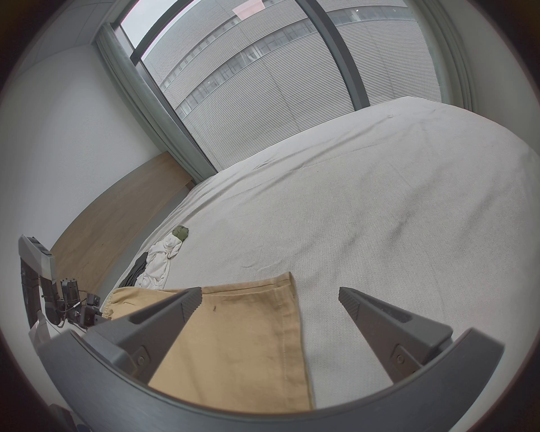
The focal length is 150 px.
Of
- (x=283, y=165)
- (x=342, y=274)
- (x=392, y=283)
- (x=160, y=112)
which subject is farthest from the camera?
(x=160, y=112)

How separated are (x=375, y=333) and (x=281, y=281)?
5.32 inches

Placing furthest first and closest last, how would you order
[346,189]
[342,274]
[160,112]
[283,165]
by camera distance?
[160,112] → [283,165] → [346,189] → [342,274]

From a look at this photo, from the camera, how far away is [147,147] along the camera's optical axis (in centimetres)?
105.8

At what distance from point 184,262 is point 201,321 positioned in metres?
0.23

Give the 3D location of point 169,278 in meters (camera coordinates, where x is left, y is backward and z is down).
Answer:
(0.287, -0.351, 0.178)

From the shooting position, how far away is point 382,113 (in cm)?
46.6

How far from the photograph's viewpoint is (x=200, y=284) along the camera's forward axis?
10.58 inches

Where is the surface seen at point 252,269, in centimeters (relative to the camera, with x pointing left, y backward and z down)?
(2.8, -22.9, 8.5)

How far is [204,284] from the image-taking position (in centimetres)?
26.1

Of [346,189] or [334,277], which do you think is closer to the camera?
[334,277]

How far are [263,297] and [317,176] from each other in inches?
11.22

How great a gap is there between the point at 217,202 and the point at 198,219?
0.347ft

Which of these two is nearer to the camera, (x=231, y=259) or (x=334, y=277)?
(x=334, y=277)

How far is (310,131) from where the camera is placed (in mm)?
774

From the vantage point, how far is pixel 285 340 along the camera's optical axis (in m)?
0.12

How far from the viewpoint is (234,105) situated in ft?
3.13

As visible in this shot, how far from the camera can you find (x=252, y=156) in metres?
1.01

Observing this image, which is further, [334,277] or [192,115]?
[192,115]

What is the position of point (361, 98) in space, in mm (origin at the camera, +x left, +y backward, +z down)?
(-597, -684, -772)

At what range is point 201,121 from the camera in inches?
42.11

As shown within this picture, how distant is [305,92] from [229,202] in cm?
97.0

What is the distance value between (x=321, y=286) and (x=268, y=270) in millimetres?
85
